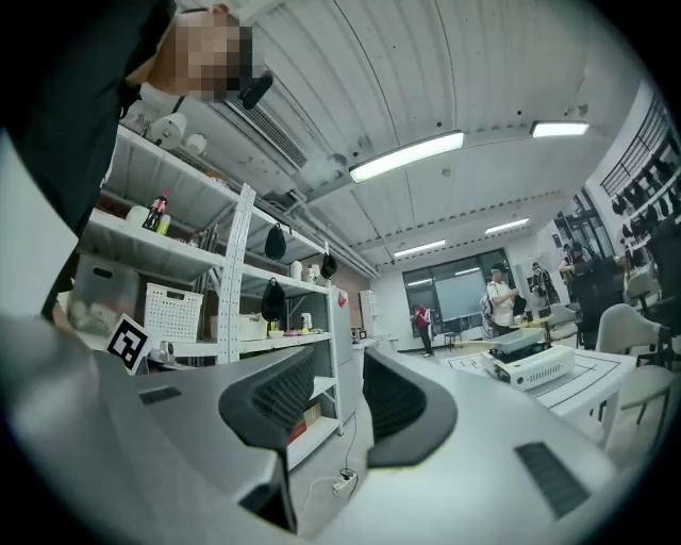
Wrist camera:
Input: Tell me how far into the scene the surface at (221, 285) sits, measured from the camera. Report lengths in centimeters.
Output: Looks like 67.9 centimeters.
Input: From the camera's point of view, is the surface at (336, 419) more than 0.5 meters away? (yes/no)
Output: Yes
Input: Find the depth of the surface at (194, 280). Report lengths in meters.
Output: 0.969 meters, roughly.
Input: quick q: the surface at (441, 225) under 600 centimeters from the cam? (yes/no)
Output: Yes
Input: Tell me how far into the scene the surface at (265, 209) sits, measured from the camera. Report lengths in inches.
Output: 71.9 inches, roughly.
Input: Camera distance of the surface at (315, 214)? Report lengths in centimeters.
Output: 272.3 centimeters or so.
